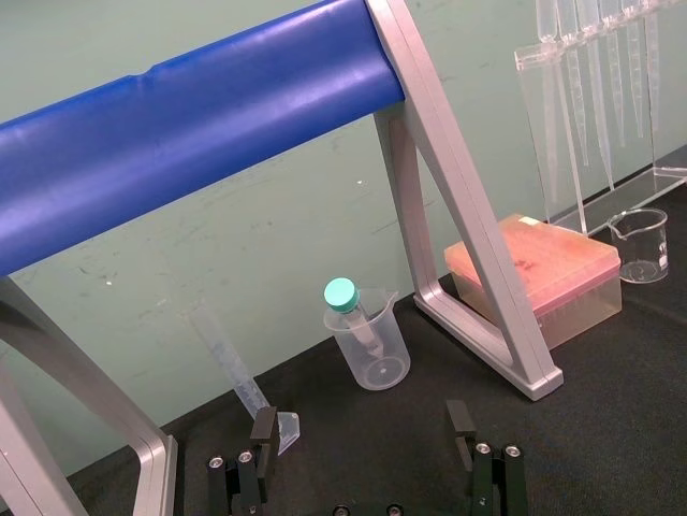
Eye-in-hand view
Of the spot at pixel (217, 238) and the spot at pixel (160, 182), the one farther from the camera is the spot at pixel (217, 238).
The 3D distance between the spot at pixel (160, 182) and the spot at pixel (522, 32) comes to 65.1 cm.
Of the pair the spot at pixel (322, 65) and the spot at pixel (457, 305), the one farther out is the spot at pixel (457, 305).
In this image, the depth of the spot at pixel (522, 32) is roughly 66.4 cm.
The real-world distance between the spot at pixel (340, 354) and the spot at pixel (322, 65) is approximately 26.0 cm.
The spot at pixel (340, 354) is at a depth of 40.6 cm.
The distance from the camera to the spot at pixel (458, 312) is 36.0 cm.
